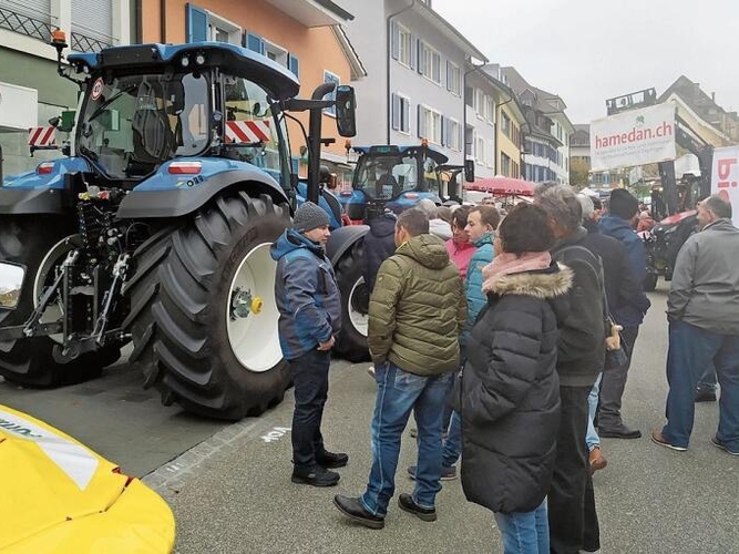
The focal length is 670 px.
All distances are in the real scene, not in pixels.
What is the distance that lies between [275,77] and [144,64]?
1.00m

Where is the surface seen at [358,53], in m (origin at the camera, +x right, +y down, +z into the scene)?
(-0.39, -7.77, 23.28)

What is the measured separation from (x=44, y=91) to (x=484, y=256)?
7.51m

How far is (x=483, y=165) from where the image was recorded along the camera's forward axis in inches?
1394

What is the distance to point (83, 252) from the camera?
4813 millimetres

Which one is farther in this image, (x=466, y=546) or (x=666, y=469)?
(x=666, y=469)

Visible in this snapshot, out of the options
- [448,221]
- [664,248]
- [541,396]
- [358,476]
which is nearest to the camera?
[541,396]

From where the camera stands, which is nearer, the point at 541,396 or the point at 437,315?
the point at 541,396

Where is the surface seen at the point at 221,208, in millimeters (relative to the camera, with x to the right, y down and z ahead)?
(-978, -449, 4405)

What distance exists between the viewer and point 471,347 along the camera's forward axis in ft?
8.44

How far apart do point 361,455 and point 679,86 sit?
69195 millimetres

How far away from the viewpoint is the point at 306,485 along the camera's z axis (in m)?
3.73

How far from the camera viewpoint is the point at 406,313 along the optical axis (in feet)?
10.7

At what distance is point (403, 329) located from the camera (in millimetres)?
3270

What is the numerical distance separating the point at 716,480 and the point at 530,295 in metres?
2.42

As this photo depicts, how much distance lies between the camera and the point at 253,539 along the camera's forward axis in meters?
3.11

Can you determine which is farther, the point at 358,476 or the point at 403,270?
the point at 358,476

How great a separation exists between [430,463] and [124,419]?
238cm

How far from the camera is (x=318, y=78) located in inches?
677

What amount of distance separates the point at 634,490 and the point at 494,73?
146ft

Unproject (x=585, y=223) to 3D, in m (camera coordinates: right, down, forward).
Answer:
(1.48, -0.37, 4.60)

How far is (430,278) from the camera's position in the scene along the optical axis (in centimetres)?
329

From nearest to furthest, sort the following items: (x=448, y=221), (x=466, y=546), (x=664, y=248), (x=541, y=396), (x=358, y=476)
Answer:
(x=541, y=396) → (x=466, y=546) → (x=358, y=476) → (x=448, y=221) → (x=664, y=248)
